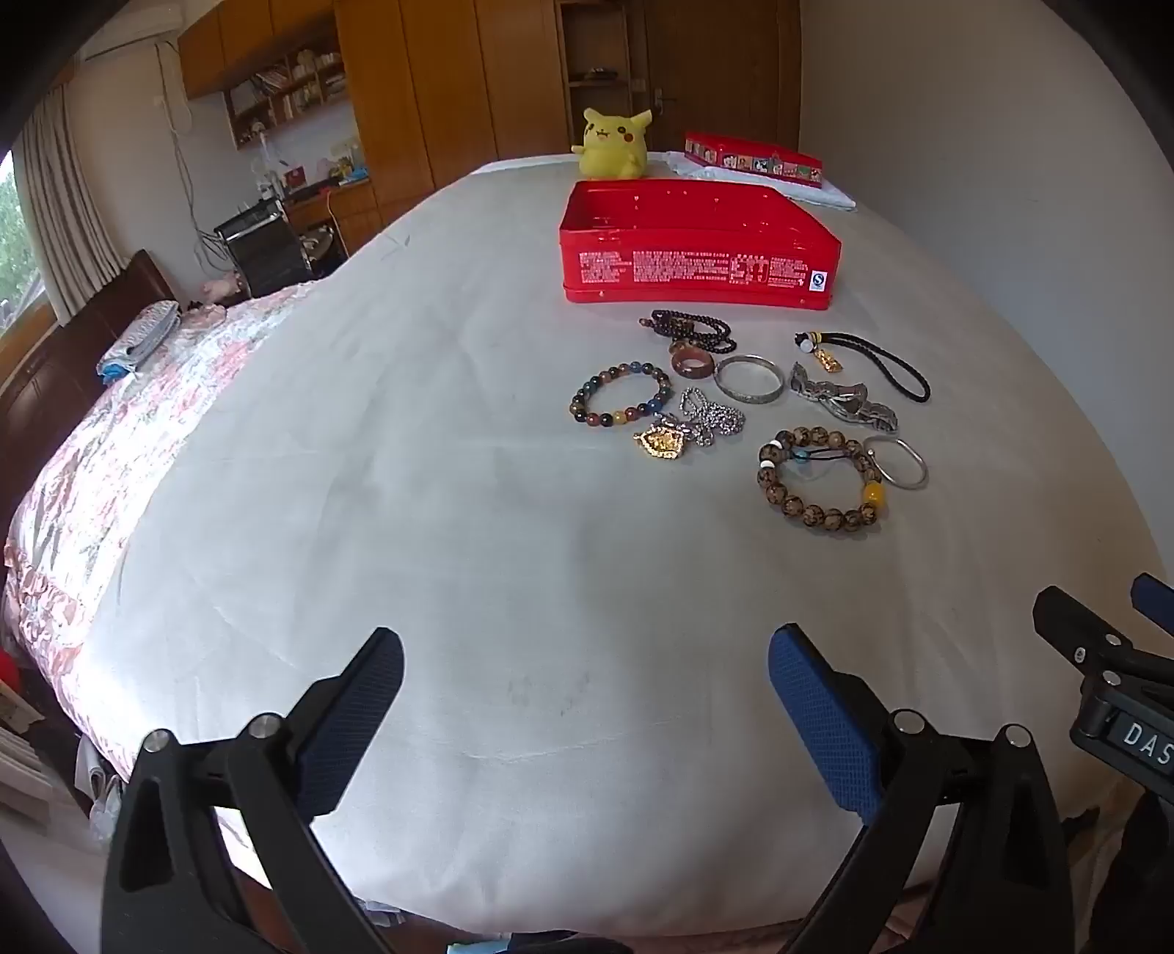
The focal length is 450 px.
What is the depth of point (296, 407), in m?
0.31
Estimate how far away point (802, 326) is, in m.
0.33
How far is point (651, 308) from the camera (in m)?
0.35
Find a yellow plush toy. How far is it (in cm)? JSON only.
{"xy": [613, 150], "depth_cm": 63.4}
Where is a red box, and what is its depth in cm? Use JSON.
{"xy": [633, 240], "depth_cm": 31.7}
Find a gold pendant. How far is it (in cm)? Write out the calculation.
Pixel: (662, 442)
Opposite edges: (636, 433), (683, 449)
Span in the image = sqrt((683 - 636)^2 + (449 - 433)^2) = 50 px
True span ≈ 2.8 cm
Distance from the camera = focal length * true span / span in the image = 450 * 2.8 / 50 = 25.2 cm
